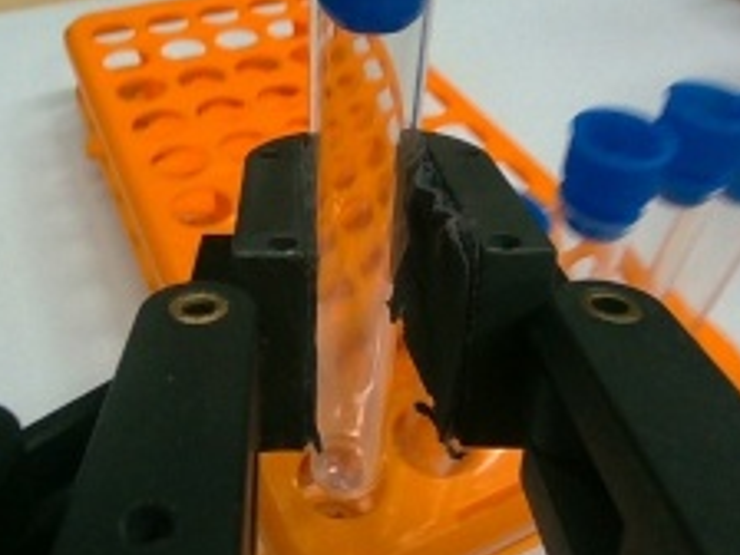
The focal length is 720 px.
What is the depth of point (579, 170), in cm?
11.9
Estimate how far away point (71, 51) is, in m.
0.281
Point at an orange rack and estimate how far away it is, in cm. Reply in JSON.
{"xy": [189, 64], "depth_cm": 27.4}
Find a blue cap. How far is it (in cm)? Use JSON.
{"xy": [622, 147], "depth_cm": 12.2}
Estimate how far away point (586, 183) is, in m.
0.119
